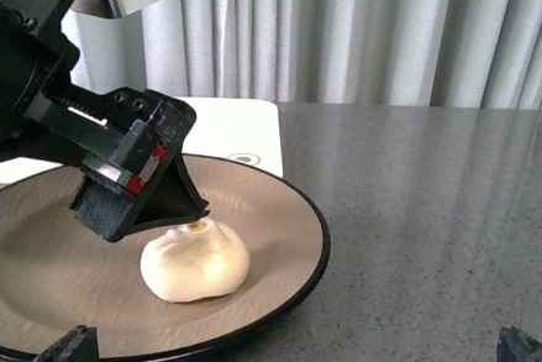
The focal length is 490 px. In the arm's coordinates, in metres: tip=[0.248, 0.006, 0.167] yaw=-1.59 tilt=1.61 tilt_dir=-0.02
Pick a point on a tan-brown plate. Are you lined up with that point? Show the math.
Tan-brown plate: at (17, 273)
Where the gripper would land, going straight down: below the picture
Error right in the picture ≈ -0.142 m
Error up in the picture ≈ 0.157 m
Picture right, in the arm's axes = (cos(yaw), sin(yaw)) = (cos(-1.59), sin(-1.59)) = (-0.019, -1.000)
Picture up, in the arm's axes = (-sin(yaw), cos(yaw)) = (1.000, -0.019)
Move = error right · picture right + error up · picture up = -0.142 · (-0.019, -1.000) + 0.157 · (1.000, -0.019) = (0.160, 0.139) m
Target = tip + move = (0.248, 0.006) + (0.160, 0.139) = (0.408, 0.145) m
Length of the move = √(0.160² + 0.139²) = 0.212 m
Lined up (within 0.02 m)? 0.212 ≥ 0.02, so no
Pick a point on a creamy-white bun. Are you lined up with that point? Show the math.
Creamy-white bun: at (199, 261)
Where the gripper would land, going straight down: below the picture
Error right in the picture ≈ -0.035 m
Error up in the picture ≈ 0.139 m
Picture right, in the arm's axes = (cos(yaw), sin(yaw)) = (cos(-1.59), sin(-1.59)) = (-0.019, -1.000)
Picture up, in the arm's axes = (-sin(yaw), cos(yaw)) = (1.000, -0.019)
Move = error right · picture right + error up · picture up = -0.035 · (-0.019, -1.000) + 0.139 · (1.000, -0.019) = (0.140, 0.032) m
Target = tip + move = (0.248, 0.006) + (0.140, 0.032) = (0.388, 0.038) m
Length of the move = √(0.140² + 0.032²) = 0.144 m
Lined up (within 0.02 m)? 0.144 ≥ 0.02, so no
